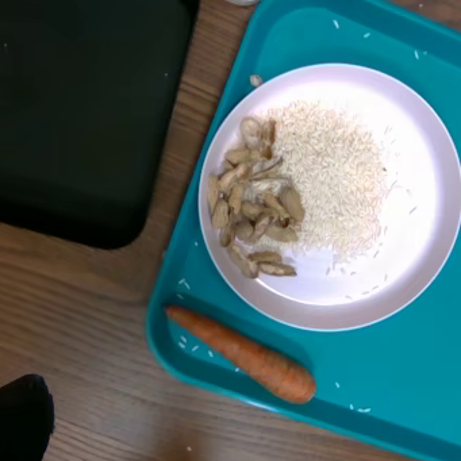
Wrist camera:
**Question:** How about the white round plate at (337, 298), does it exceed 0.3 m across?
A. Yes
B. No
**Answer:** B.

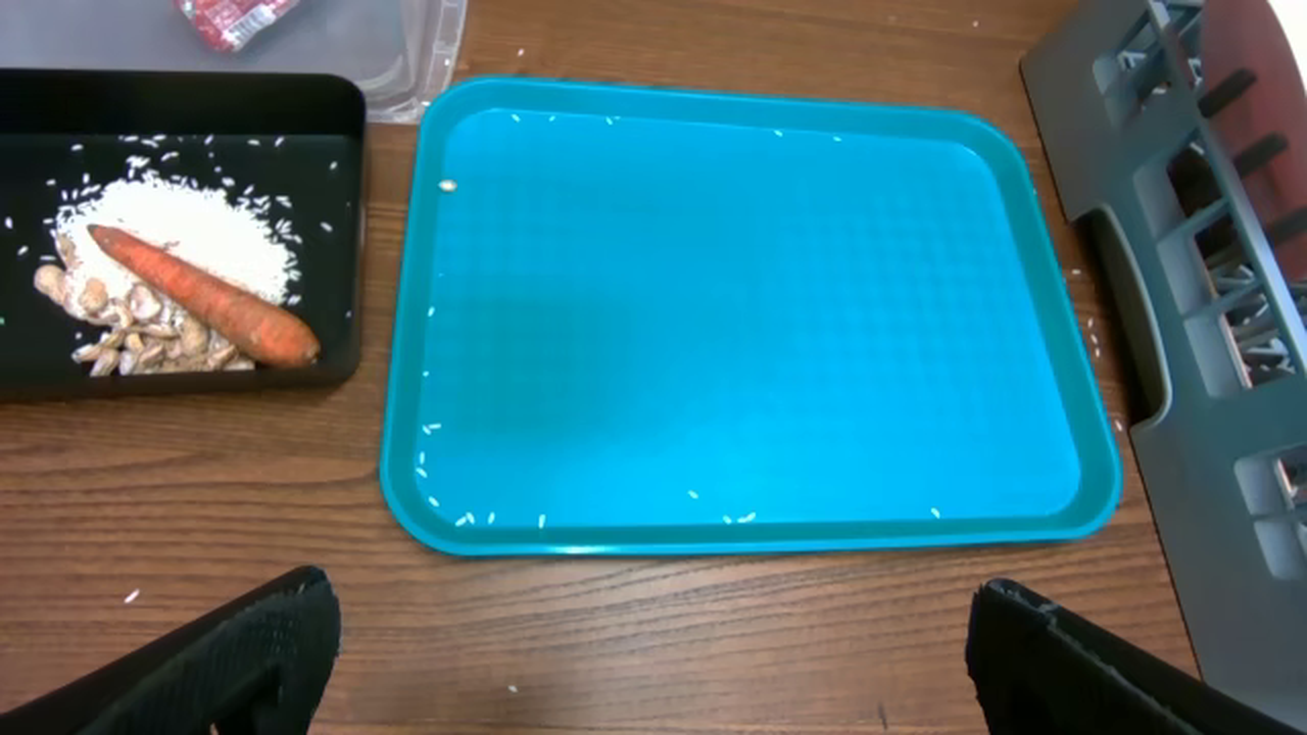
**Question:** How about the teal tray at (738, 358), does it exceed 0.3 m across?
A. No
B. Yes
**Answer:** B.

